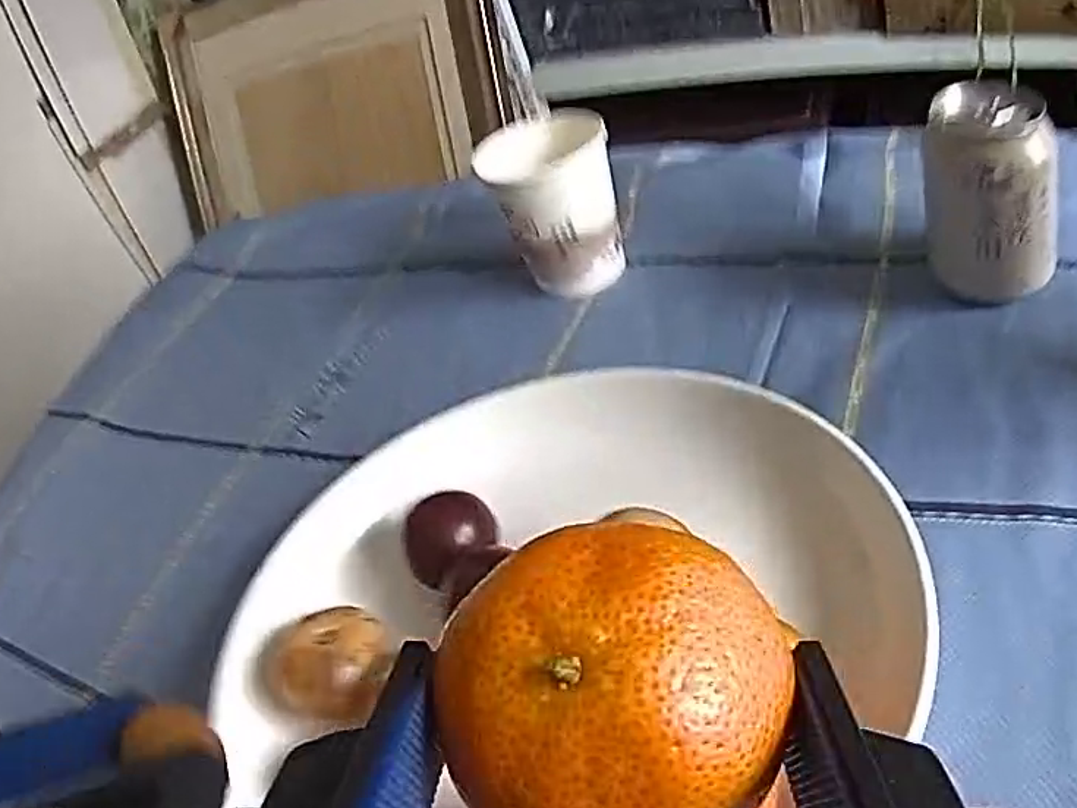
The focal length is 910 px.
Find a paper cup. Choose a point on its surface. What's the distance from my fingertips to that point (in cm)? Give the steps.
Where the fingertips would meet: at (625, 685), depth: about 12.9 cm
Paper cup: at (550, 167), depth: about 44.0 cm
Forward = object depth - fingertip depth = 44.0 - 12.9 = 31.1 cm
Right of the fingertips: about -3.5 cm
Down from the fingertips: about -17.1 cm
Straight-line distance = sqrt(forward^2 + right^2 + down^2) = sqrt(31.1^2 + (-3.5)^2 + (-17.1)^2) = 35.7 cm
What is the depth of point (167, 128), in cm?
147.4
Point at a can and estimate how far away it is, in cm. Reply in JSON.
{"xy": [989, 148], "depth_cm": 35.2}
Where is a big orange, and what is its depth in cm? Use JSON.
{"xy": [614, 678], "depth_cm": 9.9}
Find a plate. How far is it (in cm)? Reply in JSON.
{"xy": [761, 478], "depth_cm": 34.3}
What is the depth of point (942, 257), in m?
0.406
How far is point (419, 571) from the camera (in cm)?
33.8
